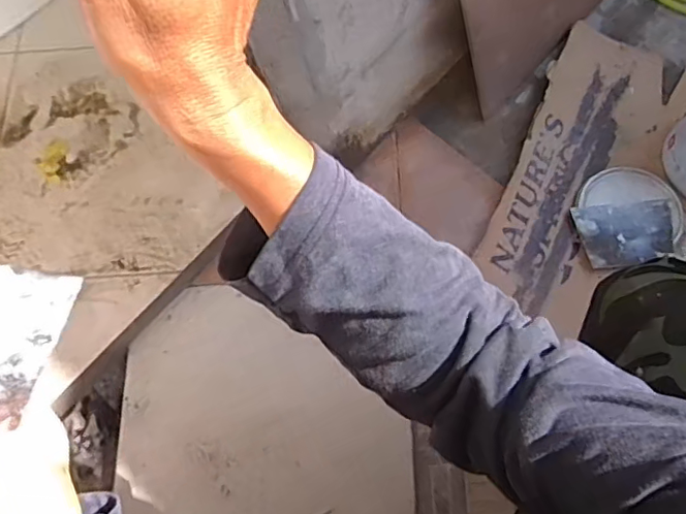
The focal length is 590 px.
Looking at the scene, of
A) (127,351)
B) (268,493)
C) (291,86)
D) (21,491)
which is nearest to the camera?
(21,491)

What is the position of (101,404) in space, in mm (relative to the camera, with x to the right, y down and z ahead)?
(-341, 210, 901)

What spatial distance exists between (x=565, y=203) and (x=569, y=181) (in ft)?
0.13

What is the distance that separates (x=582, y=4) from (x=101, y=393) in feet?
3.25

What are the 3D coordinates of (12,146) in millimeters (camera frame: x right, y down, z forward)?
(-544, -188, 1048)

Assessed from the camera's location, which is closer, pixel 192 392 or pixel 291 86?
pixel 291 86

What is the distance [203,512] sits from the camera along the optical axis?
835 mm

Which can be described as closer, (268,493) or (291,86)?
(291,86)

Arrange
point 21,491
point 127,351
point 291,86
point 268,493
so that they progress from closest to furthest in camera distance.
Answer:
point 21,491
point 291,86
point 268,493
point 127,351

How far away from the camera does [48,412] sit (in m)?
0.40

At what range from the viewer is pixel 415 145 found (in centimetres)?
95.8

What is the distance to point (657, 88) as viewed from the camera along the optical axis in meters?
0.94

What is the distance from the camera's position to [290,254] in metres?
0.32

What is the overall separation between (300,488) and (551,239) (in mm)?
510

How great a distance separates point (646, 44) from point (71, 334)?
3.508ft

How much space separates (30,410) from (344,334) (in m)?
0.20

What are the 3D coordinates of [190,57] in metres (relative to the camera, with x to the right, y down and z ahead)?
(-0.064, -0.086, 0.258)

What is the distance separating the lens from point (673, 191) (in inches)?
33.47

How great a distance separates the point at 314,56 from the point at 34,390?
1.433 feet

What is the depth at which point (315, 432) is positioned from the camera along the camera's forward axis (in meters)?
0.84

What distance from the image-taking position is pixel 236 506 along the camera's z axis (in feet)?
2.73

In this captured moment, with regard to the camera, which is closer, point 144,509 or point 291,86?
point 291,86

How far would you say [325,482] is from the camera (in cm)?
82.7
